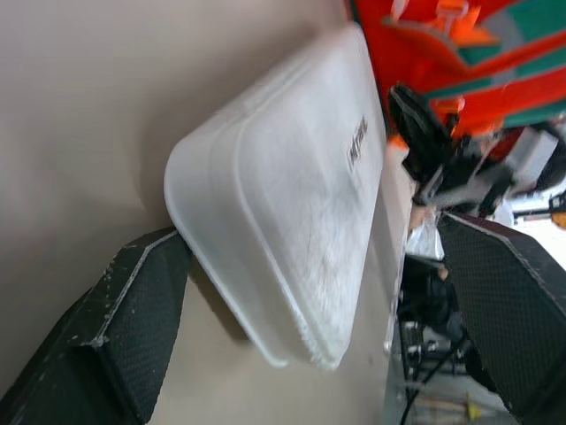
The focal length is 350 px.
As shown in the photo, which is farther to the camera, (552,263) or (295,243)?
(295,243)

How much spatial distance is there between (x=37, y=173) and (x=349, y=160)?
0.378 feet

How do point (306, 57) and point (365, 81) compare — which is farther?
point (365, 81)

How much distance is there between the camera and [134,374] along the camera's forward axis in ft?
0.208

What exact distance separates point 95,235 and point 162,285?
2.3 centimetres

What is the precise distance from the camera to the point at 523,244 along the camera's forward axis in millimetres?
69

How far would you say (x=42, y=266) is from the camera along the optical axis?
0.072 metres

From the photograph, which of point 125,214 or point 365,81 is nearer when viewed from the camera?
point 125,214

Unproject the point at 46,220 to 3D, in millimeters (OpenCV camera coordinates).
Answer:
(-50, 1, 73)

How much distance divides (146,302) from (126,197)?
3.4cm

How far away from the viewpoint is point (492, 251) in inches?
2.89

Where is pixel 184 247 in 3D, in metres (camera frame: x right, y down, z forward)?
(-0.024, 0.008, 0.087)

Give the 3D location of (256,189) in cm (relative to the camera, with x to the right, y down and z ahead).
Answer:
(-0.6, -0.6, 8.0)

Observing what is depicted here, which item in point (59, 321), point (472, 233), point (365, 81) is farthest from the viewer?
point (365, 81)

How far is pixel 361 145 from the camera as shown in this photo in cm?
17.3

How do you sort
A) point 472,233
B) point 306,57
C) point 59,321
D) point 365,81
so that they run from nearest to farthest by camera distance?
point 59,321, point 472,233, point 306,57, point 365,81

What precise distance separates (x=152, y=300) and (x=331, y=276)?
6.0 cm

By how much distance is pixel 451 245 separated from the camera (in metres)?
0.093

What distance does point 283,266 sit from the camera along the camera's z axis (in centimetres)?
8.8

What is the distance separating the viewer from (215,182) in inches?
3.08

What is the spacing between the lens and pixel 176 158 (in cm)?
8.4

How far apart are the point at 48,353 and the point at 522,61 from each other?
356mm

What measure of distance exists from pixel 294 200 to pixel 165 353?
1.93 inches
